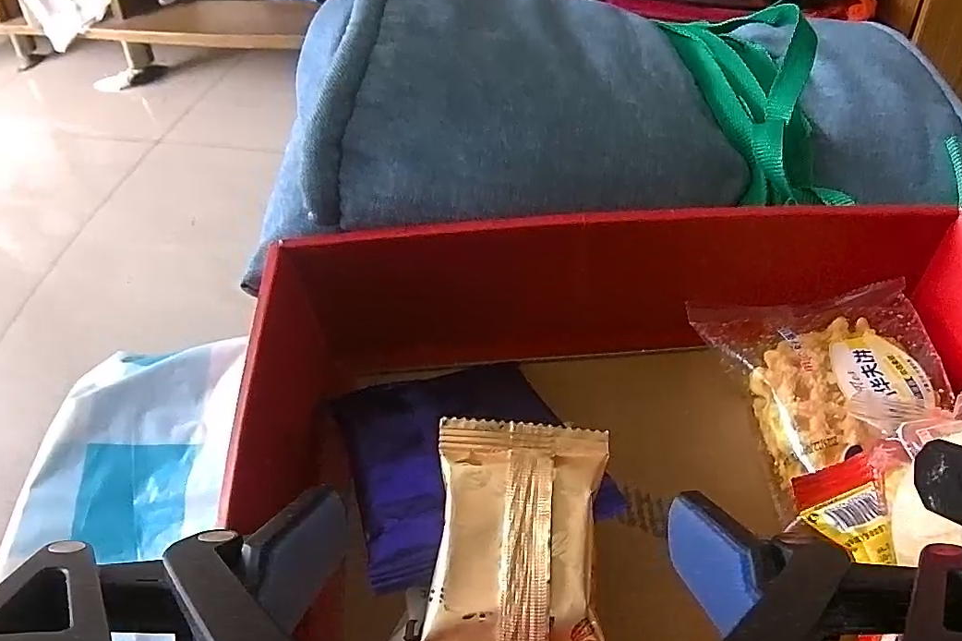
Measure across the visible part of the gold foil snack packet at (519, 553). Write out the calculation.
Real span ≈ 4.2 cm
Edge pixels: (440, 549), (592, 557)
Apparent span = √((592 − 440)² + (557 − 549)²) = 152 px
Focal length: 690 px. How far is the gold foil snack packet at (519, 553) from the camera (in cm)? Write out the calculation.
Distance = focal length × real span ÷ apparent span = 690 × 4.2 ÷ 152 = 19.1 cm
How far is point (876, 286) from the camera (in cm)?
27.1
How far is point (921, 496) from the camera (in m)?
0.153
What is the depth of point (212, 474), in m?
0.256
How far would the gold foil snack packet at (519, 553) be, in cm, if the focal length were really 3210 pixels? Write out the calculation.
Distance = focal length × real span ÷ apparent span = 3210 × 4.2 ÷ 152 = 88.7 cm
